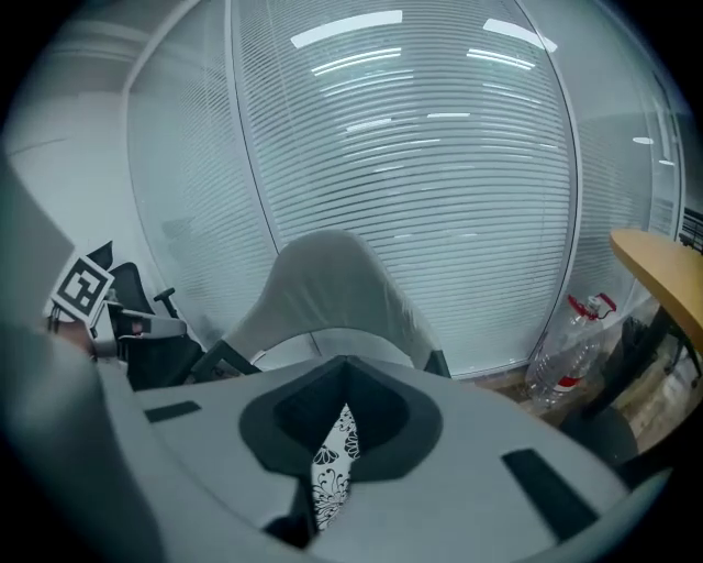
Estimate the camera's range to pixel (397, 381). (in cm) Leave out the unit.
7.2
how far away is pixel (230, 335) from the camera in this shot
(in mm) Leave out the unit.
354
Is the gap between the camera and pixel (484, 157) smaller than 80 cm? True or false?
true
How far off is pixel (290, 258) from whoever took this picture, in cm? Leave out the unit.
42.4
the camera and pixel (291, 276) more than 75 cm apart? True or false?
false
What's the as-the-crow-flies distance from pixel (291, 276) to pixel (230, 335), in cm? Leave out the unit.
22.4
